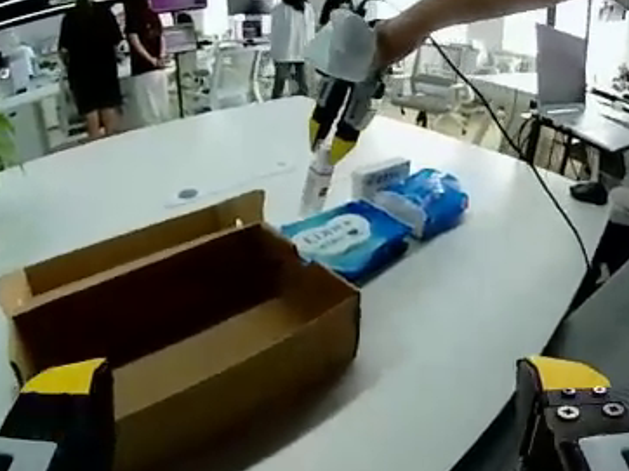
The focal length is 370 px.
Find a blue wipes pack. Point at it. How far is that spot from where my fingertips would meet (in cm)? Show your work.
Where the fingertips would meet: at (310, 344), depth ≈ 12.4 cm
Blue wipes pack: at (357, 240), depth ≈ 45.6 cm
Ahead = object depth − fingertip depth = 45.6 − 12.4 = 33.2 cm
Right of the fingertips ≈ 5.2 cm
Down from the fingertips ≈ -0.4 cm
Straight-line distance = √(ahead² + right² + down²) = √(33.2² + 5.2² + (-0.4)²) = 33.6 cm
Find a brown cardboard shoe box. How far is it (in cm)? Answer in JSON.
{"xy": [202, 306], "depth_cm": 37.0}
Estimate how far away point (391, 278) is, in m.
0.447
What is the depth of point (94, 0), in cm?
212.3
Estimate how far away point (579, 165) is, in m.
2.070
